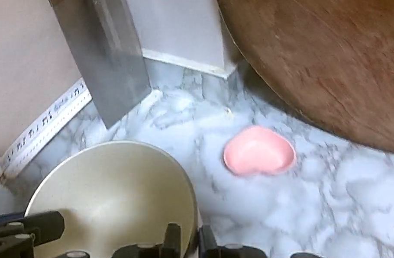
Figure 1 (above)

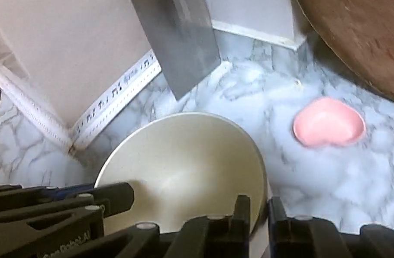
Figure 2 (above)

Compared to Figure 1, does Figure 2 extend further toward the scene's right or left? Left
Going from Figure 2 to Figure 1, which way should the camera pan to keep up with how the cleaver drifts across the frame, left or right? Left
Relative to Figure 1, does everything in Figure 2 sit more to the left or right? Right
